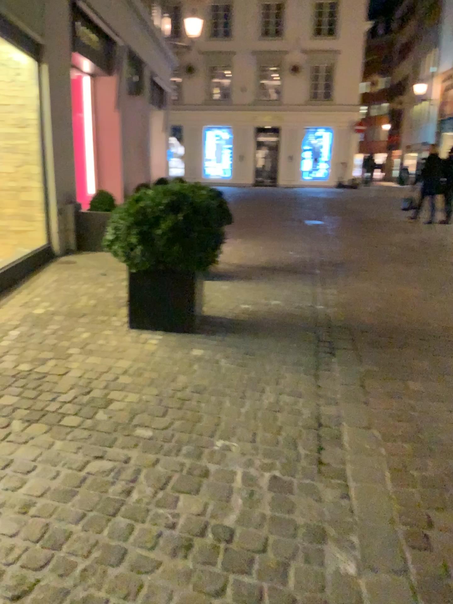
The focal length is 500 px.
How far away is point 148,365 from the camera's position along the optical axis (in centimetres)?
303

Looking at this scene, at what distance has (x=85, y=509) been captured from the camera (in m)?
1.77

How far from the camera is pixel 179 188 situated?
359cm

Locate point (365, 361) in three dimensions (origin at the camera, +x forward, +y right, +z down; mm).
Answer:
(3258, 906, 424)

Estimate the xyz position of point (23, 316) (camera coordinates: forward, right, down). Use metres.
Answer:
(3.82, -1.53, 0.16)

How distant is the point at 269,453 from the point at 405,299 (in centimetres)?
285

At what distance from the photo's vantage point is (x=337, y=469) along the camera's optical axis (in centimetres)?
213

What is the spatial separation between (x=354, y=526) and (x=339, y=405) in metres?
0.92

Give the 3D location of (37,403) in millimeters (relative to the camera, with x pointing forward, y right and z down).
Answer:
(2504, -933, 537)

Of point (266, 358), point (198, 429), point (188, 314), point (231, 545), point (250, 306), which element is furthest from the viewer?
point (250, 306)

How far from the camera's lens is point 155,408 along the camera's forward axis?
254 centimetres

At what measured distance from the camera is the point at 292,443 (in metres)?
2.30

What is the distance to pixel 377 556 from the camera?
1.67 metres

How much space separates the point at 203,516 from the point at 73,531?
44 cm

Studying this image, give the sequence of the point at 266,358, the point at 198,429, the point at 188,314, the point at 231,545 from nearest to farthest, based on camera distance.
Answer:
the point at 231,545 → the point at 198,429 → the point at 266,358 → the point at 188,314

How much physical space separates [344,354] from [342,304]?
1136 mm

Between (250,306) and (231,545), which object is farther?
(250,306)

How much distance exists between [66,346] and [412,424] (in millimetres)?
2116

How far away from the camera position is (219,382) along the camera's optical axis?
2.89m

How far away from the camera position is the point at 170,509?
1.81 metres

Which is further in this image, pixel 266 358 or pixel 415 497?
pixel 266 358

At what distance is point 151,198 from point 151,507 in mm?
2193
